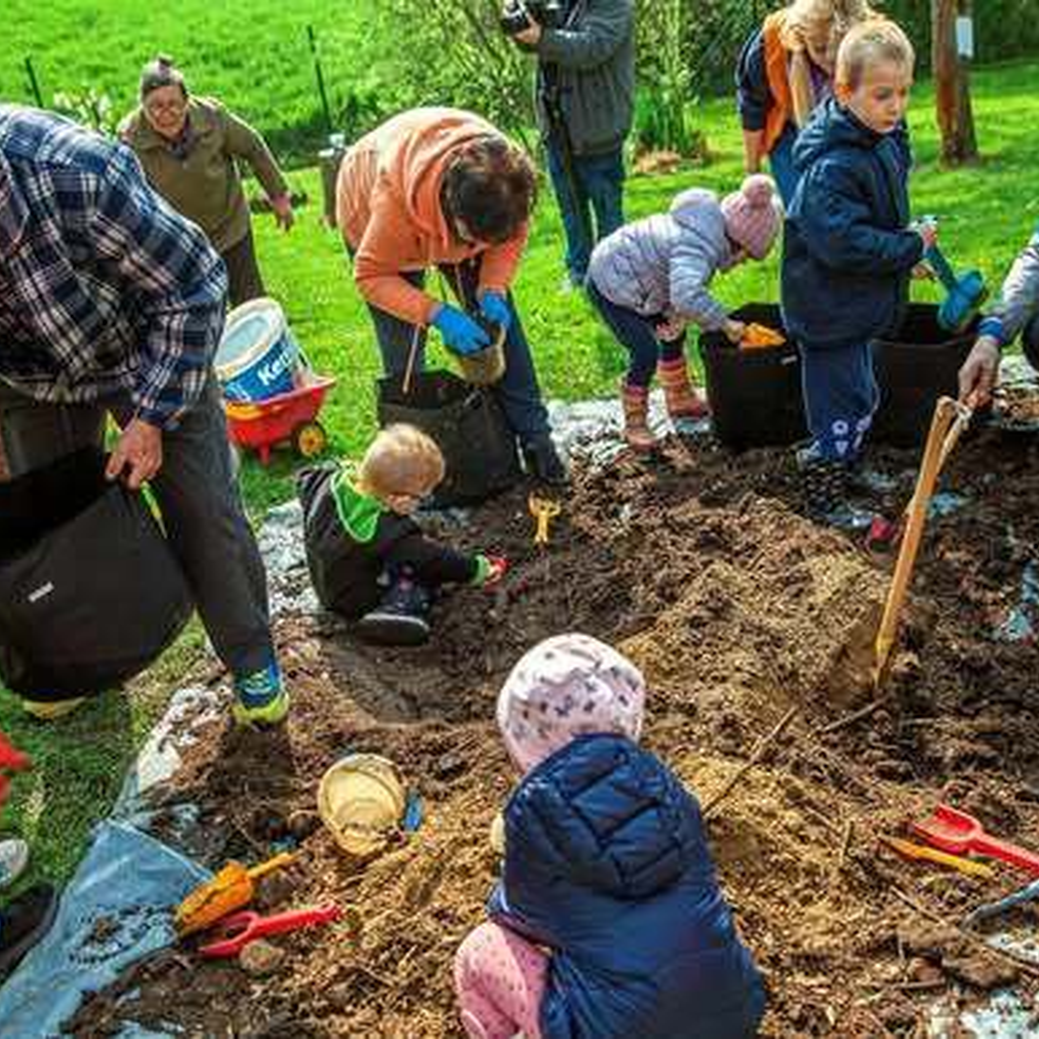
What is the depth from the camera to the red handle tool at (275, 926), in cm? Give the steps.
Edge pixels: (199, 952), (336, 905)
Physical size parallel to the image plane ≈ 33.5 cm
Size in pixels = sqrt((336 - 199)^2 + (952 - 905)^2) = 145 px
Focal length ≈ 1210 px
Distance from the camera = focal length * physical size / size in pixels = 1210 * 33.5 / 145 = 279.6 cm
